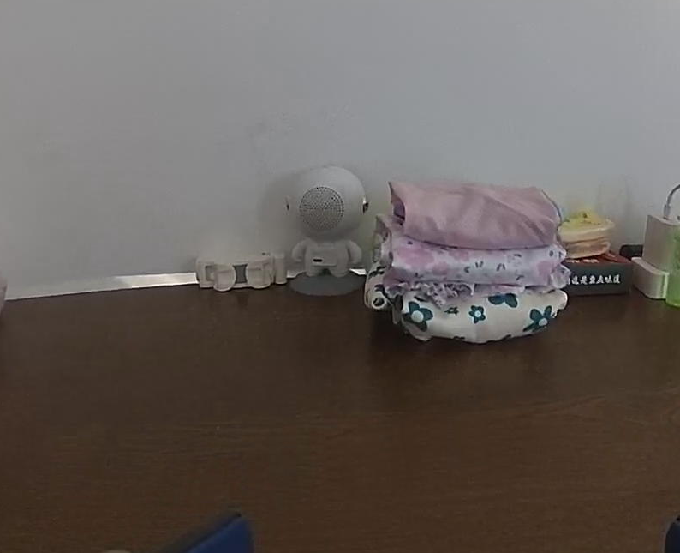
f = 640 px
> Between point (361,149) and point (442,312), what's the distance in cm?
26.6
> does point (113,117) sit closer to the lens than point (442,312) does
no
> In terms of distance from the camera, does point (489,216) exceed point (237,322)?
no
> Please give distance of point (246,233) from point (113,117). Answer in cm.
21.3
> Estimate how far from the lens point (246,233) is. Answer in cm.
73.9
